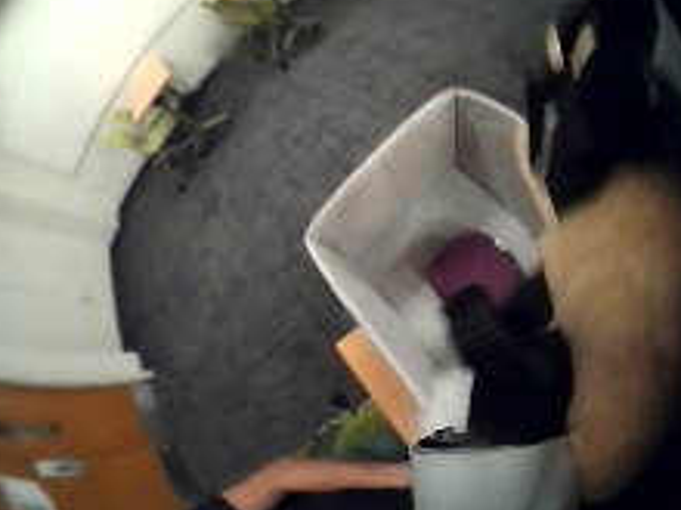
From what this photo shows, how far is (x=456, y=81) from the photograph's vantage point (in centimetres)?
114.4

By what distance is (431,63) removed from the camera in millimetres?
1216

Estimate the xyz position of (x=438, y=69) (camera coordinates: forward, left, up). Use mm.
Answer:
(1195, -682, 1071)

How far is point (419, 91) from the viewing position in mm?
1233

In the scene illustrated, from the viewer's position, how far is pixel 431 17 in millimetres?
1235

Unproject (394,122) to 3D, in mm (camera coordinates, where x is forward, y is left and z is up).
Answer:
(1275, -350, 742)

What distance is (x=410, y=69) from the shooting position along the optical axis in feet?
4.169

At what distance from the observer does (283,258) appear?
56.82 inches

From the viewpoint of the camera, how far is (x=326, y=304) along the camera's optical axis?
1.294m

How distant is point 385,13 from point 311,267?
212.0cm

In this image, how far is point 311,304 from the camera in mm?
1327

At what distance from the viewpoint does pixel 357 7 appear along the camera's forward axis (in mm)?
1532

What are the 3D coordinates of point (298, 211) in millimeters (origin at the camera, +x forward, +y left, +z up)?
(1447, 249, 265)
